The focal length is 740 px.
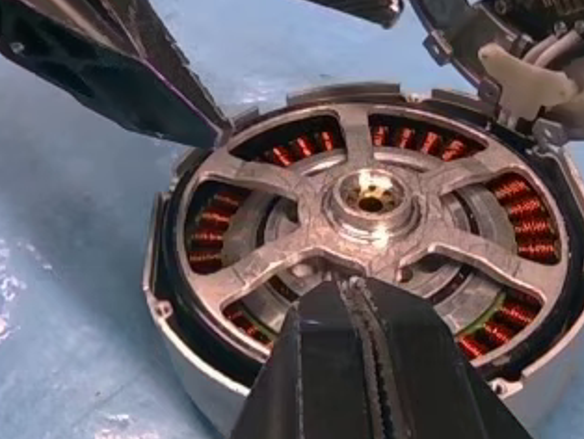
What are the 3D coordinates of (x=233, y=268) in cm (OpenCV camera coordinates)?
(-1.2, 1.0, 14.5)

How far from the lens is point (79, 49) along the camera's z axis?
0.390 feet

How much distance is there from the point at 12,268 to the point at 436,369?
158 mm

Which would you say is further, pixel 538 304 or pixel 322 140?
pixel 322 140

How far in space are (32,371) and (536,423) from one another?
117 millimetres

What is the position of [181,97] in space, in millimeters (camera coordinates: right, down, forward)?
(-18, -20, 119)

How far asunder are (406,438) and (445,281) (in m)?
0.082

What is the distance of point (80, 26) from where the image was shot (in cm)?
11.5

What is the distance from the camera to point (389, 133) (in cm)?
17.9

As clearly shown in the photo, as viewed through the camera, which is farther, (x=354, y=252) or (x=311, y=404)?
(x=354, y=252)

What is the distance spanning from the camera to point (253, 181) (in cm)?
16.2

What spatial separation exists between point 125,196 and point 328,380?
155 millimetres

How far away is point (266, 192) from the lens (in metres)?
0.162

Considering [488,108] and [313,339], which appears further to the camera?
[488,108]

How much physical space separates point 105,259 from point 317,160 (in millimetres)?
69

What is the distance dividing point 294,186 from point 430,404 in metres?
0.094

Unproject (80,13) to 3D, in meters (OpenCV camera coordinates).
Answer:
(-0.034, -0.033, 0.116)

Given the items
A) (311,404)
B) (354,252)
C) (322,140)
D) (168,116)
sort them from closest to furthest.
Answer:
(311,404), (168,116), (354,252), (322,140)

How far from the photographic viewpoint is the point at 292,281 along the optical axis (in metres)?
0.146

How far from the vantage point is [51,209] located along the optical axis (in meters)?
0.216

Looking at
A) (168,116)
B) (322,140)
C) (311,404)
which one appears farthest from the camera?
(322,140)

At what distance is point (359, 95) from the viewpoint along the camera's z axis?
0.594 feet

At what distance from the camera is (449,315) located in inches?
5.62
